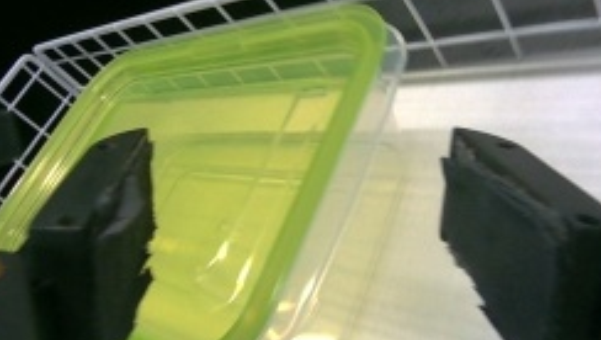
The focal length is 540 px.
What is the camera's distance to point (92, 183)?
77 millimetres

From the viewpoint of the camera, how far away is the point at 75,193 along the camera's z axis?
74 millimetres

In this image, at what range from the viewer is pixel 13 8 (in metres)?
1.084

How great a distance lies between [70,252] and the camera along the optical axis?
6.6 cm

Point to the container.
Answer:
[225, 176]

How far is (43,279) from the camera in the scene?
0.067m

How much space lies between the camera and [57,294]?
2.69 inches

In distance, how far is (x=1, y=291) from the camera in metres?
0.062
